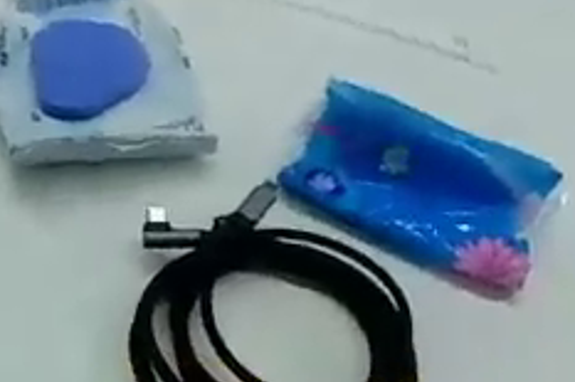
The 3D distance between the blue pouch at 440,195 and the blue floral tissue pack at 85,72 comes to 214 mm.
The longest visible dimension of the blue pouch at 440,195 is 123 mm.
The z-distance from the camera to the blue pouch at 440,195 is 262 mm.
The blue floral tissue pack at 85,72 sits 285 mm from the camera.
